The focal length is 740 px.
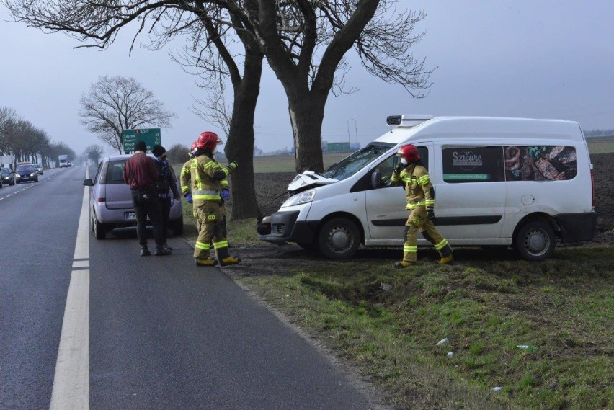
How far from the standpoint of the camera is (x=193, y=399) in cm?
491

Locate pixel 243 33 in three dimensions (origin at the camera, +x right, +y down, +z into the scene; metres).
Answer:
(-1.44, -3.92, 16.88)

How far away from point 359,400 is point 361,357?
37.4 inches

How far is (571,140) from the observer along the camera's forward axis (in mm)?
11367

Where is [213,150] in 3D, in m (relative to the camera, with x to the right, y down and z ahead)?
(-1.36, -0.79, 10.79)

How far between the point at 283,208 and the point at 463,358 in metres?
5.40

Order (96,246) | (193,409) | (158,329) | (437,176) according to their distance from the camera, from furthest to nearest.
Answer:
(96,246)
(437,176)
(158,329)
(193,409)

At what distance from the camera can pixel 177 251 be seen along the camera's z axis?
12773 mm

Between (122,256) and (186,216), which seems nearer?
(122,256)

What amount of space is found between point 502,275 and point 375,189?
89.6 inches

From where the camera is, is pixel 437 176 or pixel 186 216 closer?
pixel 437 176

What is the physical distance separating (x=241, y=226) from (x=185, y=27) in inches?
176

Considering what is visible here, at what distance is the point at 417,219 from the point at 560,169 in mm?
2612

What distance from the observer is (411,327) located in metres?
7.71

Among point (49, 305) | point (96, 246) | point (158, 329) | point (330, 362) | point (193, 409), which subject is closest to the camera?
point (193, 409)

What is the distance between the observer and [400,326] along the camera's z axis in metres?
7.77

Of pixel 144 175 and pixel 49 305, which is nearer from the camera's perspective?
pixel 49 305

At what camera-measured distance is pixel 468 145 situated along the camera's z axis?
1108cm

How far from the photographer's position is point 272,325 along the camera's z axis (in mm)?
6996

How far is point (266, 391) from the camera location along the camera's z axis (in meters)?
5.07

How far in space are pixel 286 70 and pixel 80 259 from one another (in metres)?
5.18

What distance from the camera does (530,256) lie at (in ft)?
36.5

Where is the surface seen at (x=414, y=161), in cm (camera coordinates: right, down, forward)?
(151, -60, 1032)
